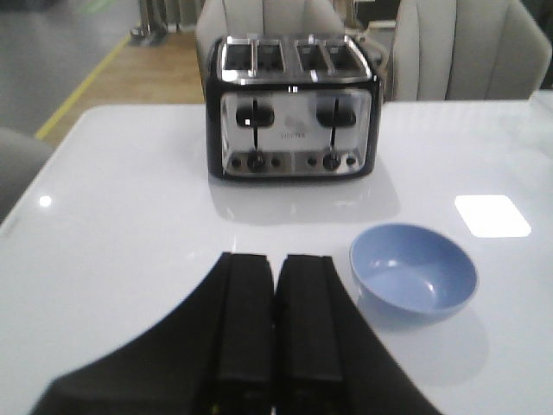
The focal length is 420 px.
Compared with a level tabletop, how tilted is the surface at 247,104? 88 deg.
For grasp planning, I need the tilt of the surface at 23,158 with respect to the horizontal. 55 deg.
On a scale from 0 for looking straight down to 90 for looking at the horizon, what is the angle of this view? 52 deg.
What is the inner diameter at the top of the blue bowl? 5.0 inches.
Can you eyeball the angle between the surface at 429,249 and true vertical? 24 deg.
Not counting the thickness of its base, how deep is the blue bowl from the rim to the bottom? 2.1 inches.
